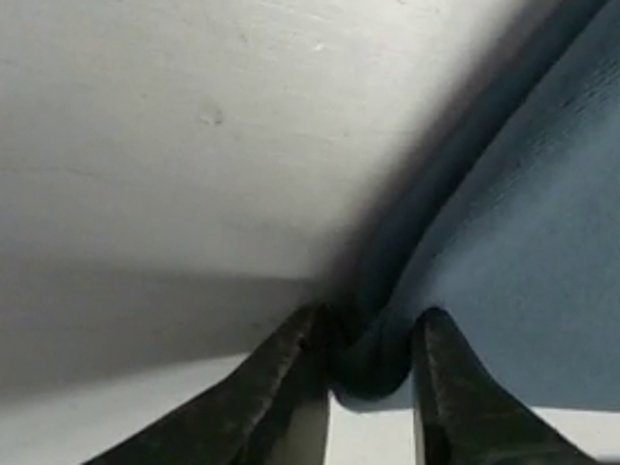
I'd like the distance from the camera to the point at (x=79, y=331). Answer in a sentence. From the lens, the point at (x=79, y=331) is about 13.0 cm away.
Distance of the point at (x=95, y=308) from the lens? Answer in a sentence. The depth at the point at (x=95, y=308) is 12.8 cm.
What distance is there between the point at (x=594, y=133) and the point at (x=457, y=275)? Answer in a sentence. Measured in 3D, the distance from the point at (x=594, y=133) to the point at (x=457, y=275) is 3.2 cm.
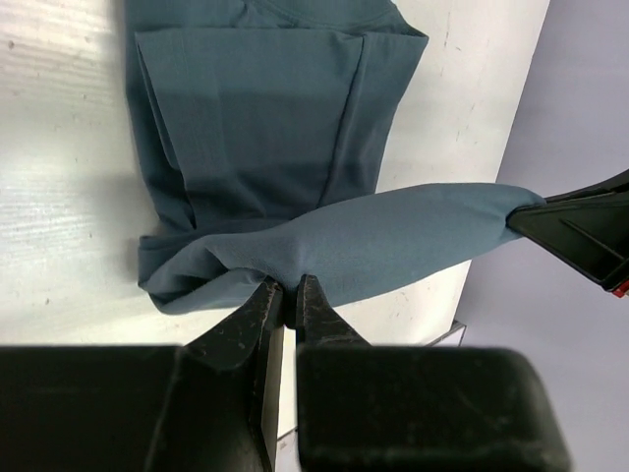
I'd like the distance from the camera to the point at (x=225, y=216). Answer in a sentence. From the lens, the point at (x=225, y=216) is about 28.4 cm away.
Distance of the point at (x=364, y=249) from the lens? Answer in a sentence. The depth at the point at (x=364, y=249) is 17.8 cm.
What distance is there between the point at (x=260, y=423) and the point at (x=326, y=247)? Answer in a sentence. Measured in 3D, the distance from the point at (x=260, y=423) to the point at (x=326, y=247) is 9.5 cm.
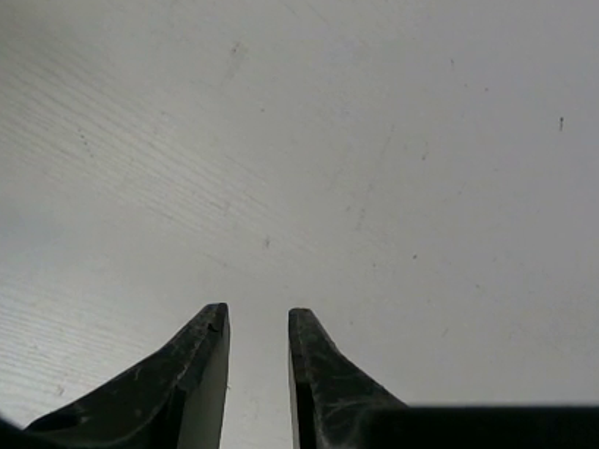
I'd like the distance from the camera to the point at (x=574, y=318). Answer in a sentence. From the lens, the point at (x=574, y=318) is about 49.6 cm away.
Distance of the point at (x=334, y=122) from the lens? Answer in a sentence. The depth at the point at (x=334, y=122) is 31.9 cm.
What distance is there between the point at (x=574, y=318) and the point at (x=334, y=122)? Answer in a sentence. Measured in 3D, the distance from the point at (x=574, y=318) to the point at (x=334, y=122) is 31.1 cm.
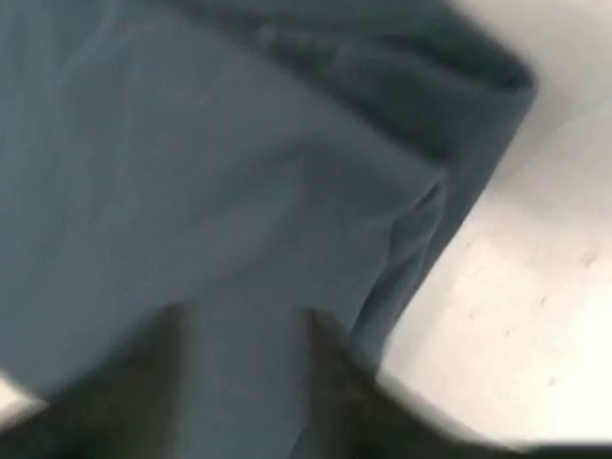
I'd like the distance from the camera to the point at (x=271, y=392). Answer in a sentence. From the lens, the point at (x=271, y=392) is about 26.2 cm away.
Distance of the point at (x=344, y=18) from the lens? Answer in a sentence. The depth at the point at (x=344, y=18) is 24.3 cm.
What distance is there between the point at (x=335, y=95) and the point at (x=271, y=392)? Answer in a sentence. Measured in 3D, the distance from the point at (x=335, y=95) to the point at (x=271, y=392) is 11.2 cm.
